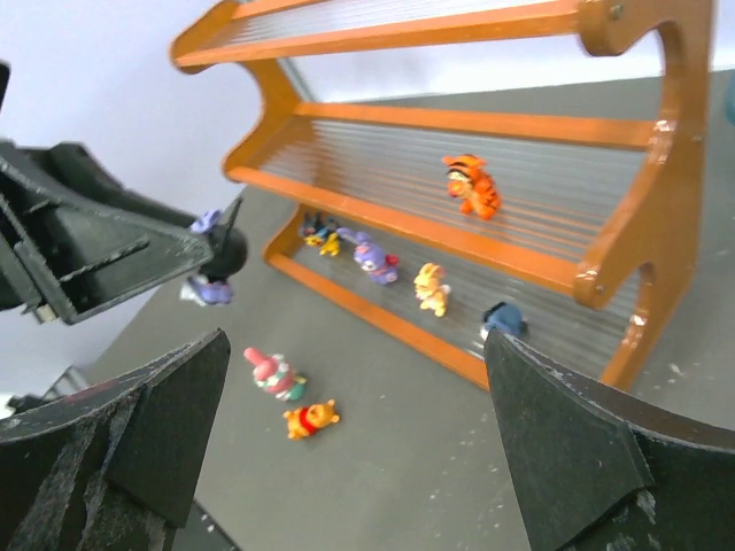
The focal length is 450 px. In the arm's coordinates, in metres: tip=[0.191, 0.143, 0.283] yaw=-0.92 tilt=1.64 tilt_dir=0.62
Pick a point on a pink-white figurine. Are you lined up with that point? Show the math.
Pink-white figurine: pixel (273, 375)
Spot straight below the gripper: (527, 540)
Gap right in the image ≈ -0.214 m
Gap up in the image ≈ 0.171 m
Image right, in the arm's axes = (cos(yaw), sin(yaw)) = (cos(-0.92), sin(-0.92)) = (0.606, -0.796)
Image up, in the arm's axes = (-sin(yaw), cos(yaw)) = (0.796, 0.606)
Move = gap right * image right + gap up * image up = -0.214 * (0.606, -0.796) + 0.171 * (0.796, 0.606) = (0.006, 0.274) m
Target = tip + move = (0.191, 0.143) + (0.006, 0.274) = (0.197, 0.417) m
Distance to move = sqrt(0.006^2 + 0.274^2) = 0.274 m
Lined up (within 0.02 m)? 0.274 >= 0.02, so no
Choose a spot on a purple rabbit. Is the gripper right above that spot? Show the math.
Purple rabbit: pixel (379, 264)
Spot straight below the gripper: (527, 540)
Gap right in the image ≈ -0.084 m
Gap up in the image ≈ 0.275 m
Image right, in the arm's axes = (cos(yaw), sin(yaw)) = (cos(-0.92), sin(-0.92)) = (0.606, -0.796)
Image up, in the arm's axes = (-sin(yaw), cos(yaw)) = (0.796, 0.606)
Move = gap right * image right + gap up * image up = -0.084 * (0.606, -0.796) + 0.275 * (0.796, 0.606) = (0.168, 0.234) m
Target = tip + move = (0.191, 0.143) + (0.168, 0.234) = (0.359, 0.377) m
Distance to move = sqrt(0.168^2 + 0.234^2) = 0.288 m
Lined up (within 0.02 m)? 0.288 >= 0.02, so no
